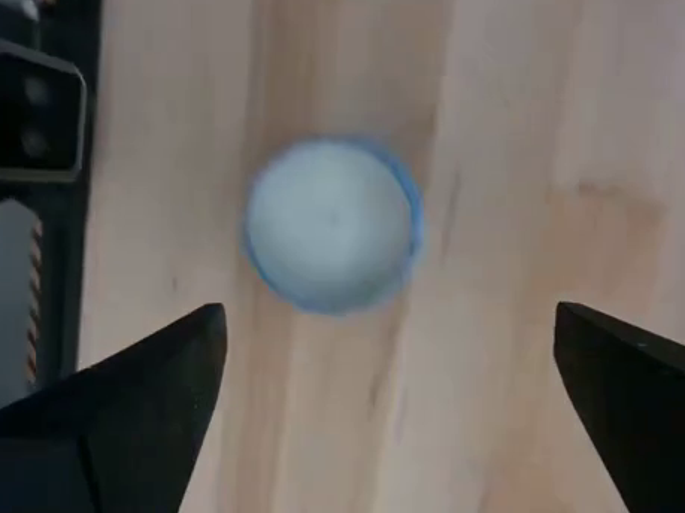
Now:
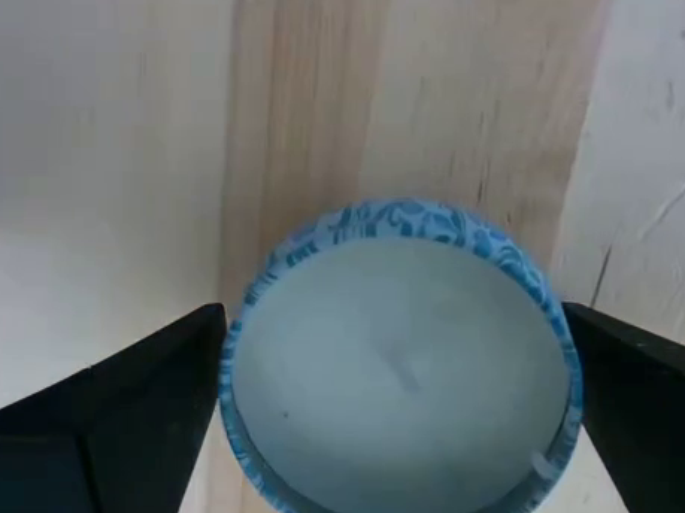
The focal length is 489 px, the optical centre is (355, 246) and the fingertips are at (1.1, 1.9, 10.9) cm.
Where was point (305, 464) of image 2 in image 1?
[286, 270]
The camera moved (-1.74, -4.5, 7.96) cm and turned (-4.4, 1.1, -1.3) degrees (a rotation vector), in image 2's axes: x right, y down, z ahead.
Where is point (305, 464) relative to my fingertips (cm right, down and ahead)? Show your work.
Same point in image 1: (286, 270)
Lens distortion: small
Corrected for the turn = (286, 270) rotated by (4.4, -1.1, 1.3) degrees = (276, 231)
Parallax in y = 231 − 464 = -233 px
Pixels from centre = 231 − 246 = -15 px
Depth = (focal length × move down − pixels from centre × move ahead) / parallax = (489 × (-4.5) − (-15) × 7.96) / (-233) = (-2200.5 − (-119.4)) / (-233) = -2081.1 / (-233) = 8.9 cm
Right of the camera = (x − centre x) × depth / focal length = (305 − 355) × 8.9 / 489 = -0.9 cm
Down from the camera = (y − centre y) × depth / focal length = (464 − 246) × 8.9 / 489 = 4.0 cm
Offset = (right, down, depth) − fingertips = (-0.9, 4.0, 8.9) − (1.1, 1.9, 10.9) = (-2.0, 2.1, -2.0) cm
Between the fingers? maybe
